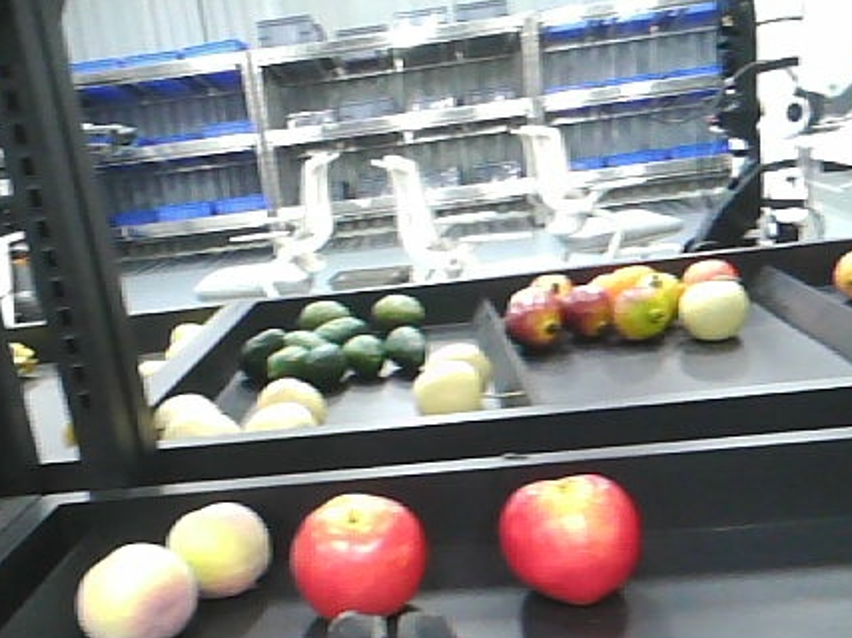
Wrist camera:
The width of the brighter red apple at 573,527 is 9.9 cm.
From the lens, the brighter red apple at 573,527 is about 68.0 cm away.
